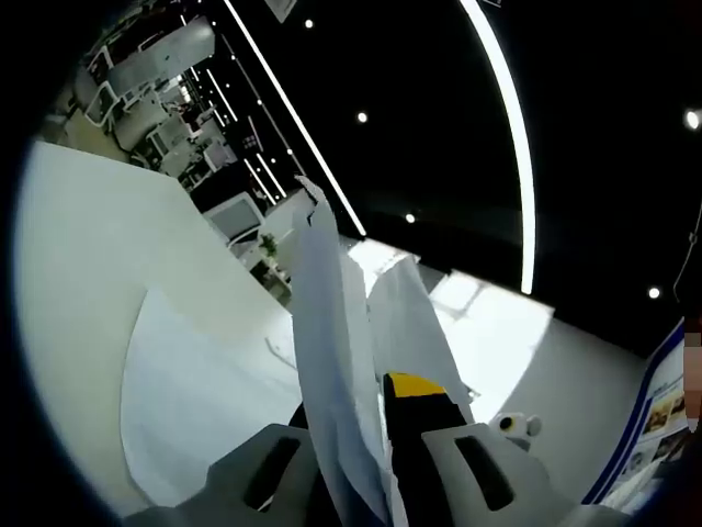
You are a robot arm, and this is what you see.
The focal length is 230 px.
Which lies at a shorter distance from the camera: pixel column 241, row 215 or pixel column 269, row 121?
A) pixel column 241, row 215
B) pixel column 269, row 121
A
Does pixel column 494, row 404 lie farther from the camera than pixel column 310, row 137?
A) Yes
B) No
B
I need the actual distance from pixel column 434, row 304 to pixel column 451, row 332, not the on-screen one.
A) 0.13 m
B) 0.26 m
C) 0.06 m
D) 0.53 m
D
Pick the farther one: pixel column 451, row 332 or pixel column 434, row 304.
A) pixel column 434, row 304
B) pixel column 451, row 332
A
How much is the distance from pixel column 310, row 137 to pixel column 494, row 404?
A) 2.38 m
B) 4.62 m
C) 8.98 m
B
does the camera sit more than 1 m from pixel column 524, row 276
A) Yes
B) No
A
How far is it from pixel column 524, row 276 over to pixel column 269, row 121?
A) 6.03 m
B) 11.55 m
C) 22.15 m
A
